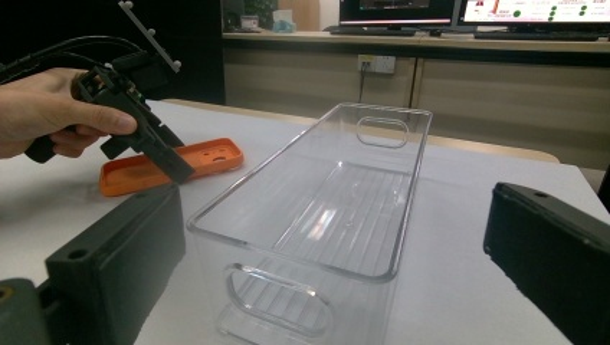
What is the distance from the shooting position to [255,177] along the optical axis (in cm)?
19.9

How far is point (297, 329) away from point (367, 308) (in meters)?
0.05

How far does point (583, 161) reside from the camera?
4.377 feet

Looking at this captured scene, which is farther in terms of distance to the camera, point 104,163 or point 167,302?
point 104,163

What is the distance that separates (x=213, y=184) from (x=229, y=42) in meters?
1.20

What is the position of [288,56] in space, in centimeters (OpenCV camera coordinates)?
(-8.4, -60.3, 163.5)

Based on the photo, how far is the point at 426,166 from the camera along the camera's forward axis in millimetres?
372

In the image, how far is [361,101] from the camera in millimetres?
1584

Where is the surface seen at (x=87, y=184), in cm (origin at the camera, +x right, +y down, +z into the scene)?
(-23.7, 1.4, 33.8)

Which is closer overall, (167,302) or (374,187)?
(167,302)

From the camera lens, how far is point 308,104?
1.70 m

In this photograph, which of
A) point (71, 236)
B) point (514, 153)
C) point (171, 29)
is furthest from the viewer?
point (171, 29)

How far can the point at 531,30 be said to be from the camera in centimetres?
143.5

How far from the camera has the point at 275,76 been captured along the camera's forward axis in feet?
5.61

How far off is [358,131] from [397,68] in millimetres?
1237

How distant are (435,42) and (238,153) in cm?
98.3

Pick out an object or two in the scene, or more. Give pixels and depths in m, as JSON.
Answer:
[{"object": "bin", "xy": [324, 216], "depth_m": 0.282}]

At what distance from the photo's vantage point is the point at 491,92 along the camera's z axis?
135.8 cm
